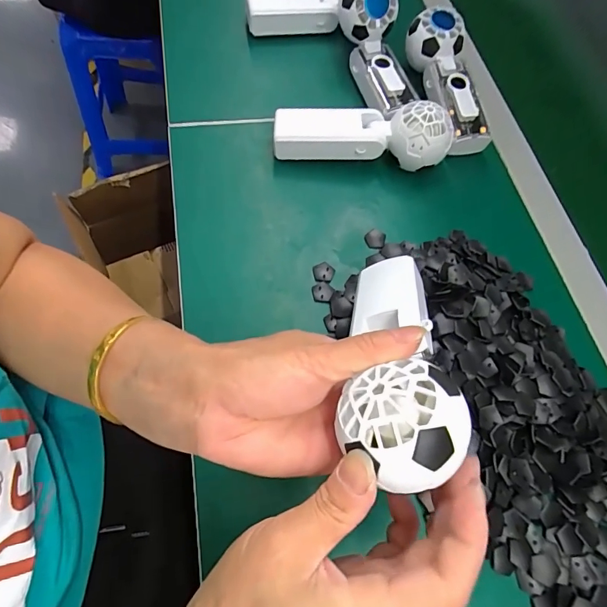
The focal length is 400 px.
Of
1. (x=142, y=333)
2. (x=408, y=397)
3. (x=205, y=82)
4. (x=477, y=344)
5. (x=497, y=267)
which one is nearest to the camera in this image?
(x=408, y=397)

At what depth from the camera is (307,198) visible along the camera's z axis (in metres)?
0.388

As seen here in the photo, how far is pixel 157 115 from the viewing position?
4.679 ft

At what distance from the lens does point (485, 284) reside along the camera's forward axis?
13.65 inches

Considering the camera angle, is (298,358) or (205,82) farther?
(205,82)

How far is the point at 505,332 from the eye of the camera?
0.336 meters

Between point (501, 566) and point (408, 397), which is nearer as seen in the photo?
point (408, 397)

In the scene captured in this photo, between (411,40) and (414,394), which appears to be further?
(411,40)

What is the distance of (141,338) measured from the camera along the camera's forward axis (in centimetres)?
21.1

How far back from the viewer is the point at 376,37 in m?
0.439

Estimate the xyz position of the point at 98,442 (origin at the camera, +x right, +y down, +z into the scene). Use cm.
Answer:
(-16.2, 11.0, 31.6)

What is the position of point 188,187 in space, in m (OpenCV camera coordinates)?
(-0.111, -0.112, 0.385)

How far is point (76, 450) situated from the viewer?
30.4 cm

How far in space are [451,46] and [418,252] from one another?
0.823 ft

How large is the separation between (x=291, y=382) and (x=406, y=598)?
9.4cm

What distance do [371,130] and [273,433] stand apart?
304 mm

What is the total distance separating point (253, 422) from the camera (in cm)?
19.0

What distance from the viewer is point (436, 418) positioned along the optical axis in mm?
170

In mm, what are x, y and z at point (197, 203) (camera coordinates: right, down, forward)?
(-102, -95, 383)

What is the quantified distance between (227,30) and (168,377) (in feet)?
3.554

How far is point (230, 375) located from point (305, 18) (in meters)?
0.469

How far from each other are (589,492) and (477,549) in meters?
0.195

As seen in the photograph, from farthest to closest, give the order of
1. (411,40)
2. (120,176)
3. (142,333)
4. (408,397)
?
(120,176), (411,40), (142,333), (408,397)
